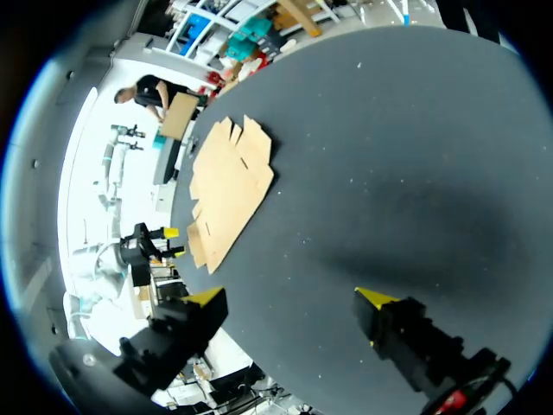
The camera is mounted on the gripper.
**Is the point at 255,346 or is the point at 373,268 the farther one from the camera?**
The point at 255,346.

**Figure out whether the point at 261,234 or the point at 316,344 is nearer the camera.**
The point at 316,344.

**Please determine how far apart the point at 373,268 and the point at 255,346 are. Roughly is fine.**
26 centimeters.

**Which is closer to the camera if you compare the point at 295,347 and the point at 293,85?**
The point at 295,347.

